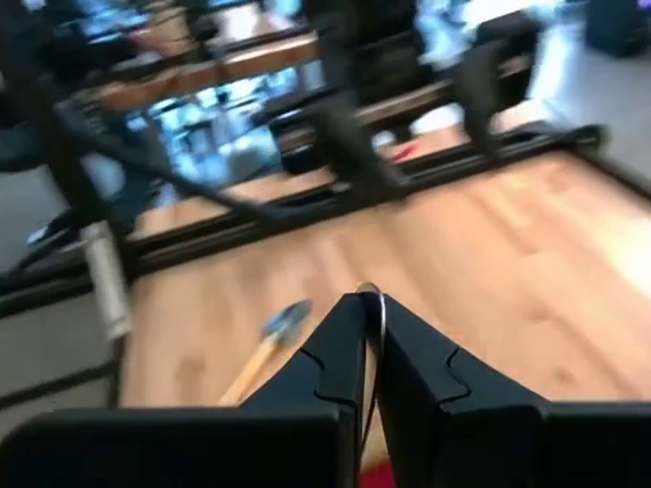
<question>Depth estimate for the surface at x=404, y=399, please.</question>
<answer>7.6 cm</answer>
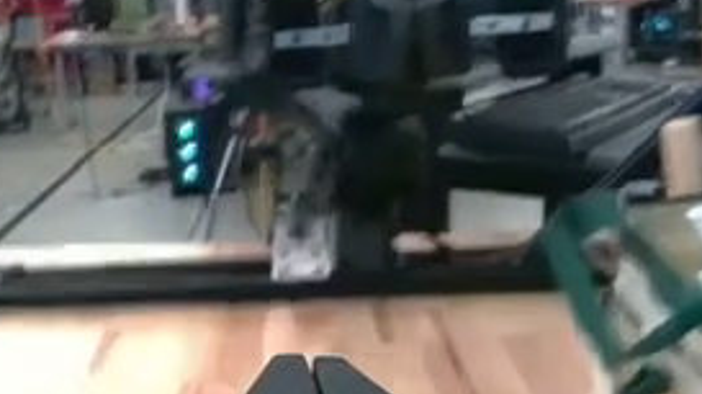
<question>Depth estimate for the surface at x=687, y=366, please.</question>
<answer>33.0 cm</answer>
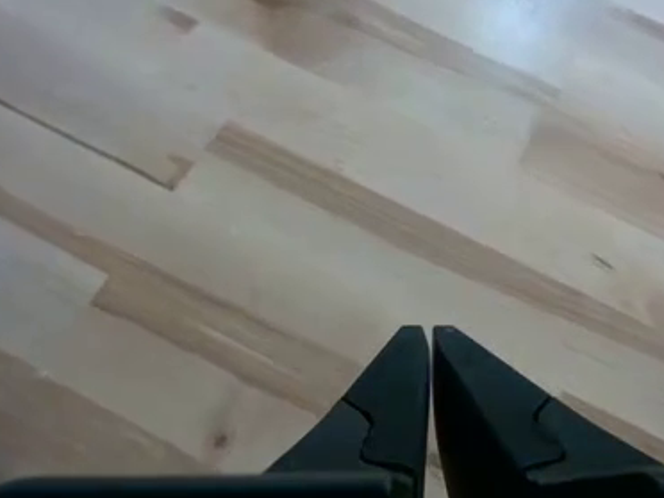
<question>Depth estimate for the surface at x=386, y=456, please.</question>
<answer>6.1 cm</answer>
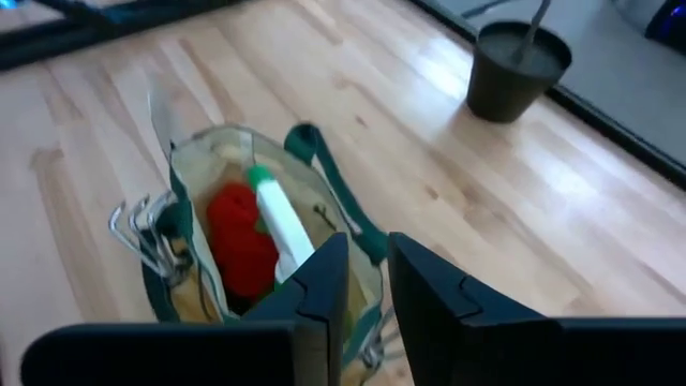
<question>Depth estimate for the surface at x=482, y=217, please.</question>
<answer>41.0 cm</answer>
